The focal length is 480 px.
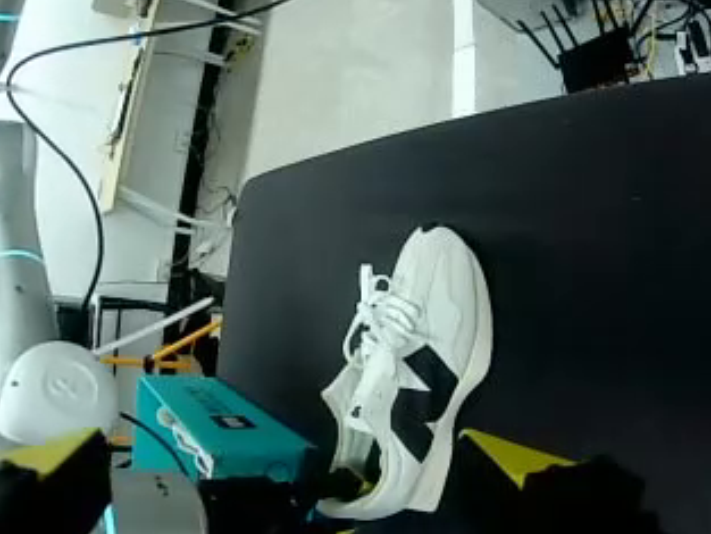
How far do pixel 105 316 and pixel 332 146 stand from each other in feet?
6.612

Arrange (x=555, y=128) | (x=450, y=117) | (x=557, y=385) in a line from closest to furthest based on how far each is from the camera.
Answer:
(x=557, y=385)
(x=555, y=128)
(x=450, y=117)

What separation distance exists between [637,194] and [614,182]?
0.93 inches

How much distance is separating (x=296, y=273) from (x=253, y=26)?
2839 millimetres

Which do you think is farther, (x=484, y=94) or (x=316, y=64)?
(x=316, y=64)

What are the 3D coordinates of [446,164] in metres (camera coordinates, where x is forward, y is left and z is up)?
(0.504, -0.100, 0.109)

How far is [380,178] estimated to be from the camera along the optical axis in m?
0.588

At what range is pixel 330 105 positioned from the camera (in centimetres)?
214.3

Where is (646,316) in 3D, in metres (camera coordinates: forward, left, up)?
(0.316, -0.225, -0.037)

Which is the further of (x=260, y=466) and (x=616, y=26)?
(x=616, y=26)

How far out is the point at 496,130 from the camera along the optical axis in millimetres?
453

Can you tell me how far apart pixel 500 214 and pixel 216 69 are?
361.1cm

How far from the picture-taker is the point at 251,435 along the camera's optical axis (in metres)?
0.609

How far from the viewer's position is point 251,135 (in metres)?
2.812

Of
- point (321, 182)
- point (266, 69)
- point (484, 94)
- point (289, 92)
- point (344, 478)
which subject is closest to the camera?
point (344, 478)

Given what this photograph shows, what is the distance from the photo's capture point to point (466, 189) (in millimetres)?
478

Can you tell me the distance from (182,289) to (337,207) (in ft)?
8.284

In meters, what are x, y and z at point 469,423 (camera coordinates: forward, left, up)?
(0.433, -0.112, -0.148)

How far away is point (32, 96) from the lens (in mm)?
2562

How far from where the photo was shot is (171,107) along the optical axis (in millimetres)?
3318

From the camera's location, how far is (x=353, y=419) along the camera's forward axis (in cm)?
41.4

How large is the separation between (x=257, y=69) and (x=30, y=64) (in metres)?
1.623

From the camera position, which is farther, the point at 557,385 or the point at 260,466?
the point at 260,466
